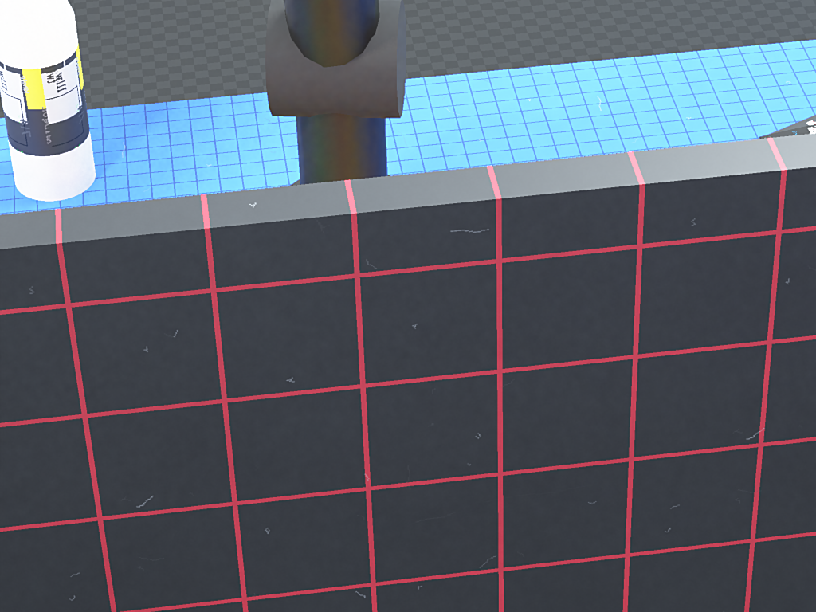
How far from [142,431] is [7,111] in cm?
90.3

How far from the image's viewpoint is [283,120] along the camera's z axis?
1.81m

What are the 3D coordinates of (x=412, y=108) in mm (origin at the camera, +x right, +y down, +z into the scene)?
(3, -153, 1819)

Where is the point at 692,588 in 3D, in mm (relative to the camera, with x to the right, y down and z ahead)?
(112, 111, 925)

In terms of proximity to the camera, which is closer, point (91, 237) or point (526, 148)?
point (91, 237)

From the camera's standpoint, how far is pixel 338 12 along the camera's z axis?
1.50 metres

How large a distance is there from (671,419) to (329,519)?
13.2 cm

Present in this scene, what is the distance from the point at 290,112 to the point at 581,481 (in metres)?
0.73

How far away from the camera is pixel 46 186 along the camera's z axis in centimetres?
172.7

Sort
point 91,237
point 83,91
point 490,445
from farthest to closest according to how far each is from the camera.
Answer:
point 83,91 → point 490,445 → point 91,237

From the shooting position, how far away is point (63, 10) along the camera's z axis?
65.36 inches

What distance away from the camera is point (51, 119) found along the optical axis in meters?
1.69

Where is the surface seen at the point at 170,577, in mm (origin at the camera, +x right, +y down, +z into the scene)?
(-90, 102, 884)

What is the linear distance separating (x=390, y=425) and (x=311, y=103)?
2.399ft

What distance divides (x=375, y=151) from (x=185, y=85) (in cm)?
200.2

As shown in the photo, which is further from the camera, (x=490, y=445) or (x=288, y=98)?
(x=288, y=98)

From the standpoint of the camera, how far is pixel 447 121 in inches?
71.02

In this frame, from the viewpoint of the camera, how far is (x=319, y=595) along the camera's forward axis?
90.1 cm

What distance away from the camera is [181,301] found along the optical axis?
2.644ft

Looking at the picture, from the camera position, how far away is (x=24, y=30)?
64.89 inches

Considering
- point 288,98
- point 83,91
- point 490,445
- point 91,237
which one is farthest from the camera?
point 83,91

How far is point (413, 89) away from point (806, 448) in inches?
38.99

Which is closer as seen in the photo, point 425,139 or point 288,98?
point 288,98
